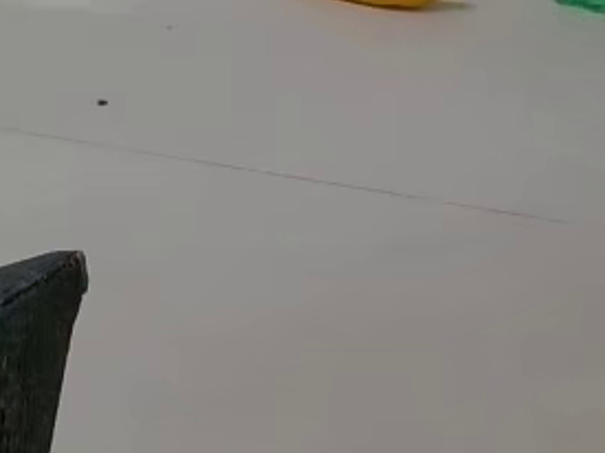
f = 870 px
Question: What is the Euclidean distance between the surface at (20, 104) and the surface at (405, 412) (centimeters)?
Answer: 25.5 cm

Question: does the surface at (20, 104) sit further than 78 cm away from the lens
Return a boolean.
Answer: false

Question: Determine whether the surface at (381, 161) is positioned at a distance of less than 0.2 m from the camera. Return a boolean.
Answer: false

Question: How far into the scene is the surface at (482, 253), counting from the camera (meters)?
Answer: 0.329 m

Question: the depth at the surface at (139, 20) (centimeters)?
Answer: 53.6 cm

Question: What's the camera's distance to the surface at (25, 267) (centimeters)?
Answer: 9.5 cm

